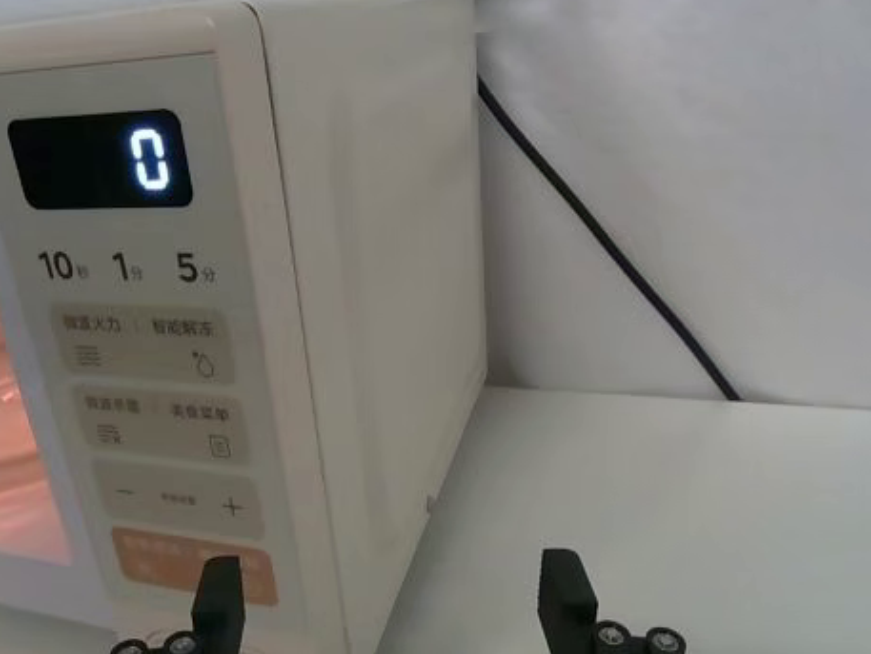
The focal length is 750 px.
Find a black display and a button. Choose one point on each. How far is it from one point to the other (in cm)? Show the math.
Black display: pixel (113, 159), depth ≈ 18.8 cm
Button: pixel (206, 502), depth ≈ 22.7 cm
Offset across the image ≈ 9.6 cm
Depth offset = 22.7 - 18.8 = 3.9 cm
Straight-line distance = √(offset across the image² + depth offset²) = √(9.6² + 3.9²) = 10.4 cm
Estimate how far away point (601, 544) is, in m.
0.363
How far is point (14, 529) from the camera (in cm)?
33.2
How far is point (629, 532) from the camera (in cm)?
36.8
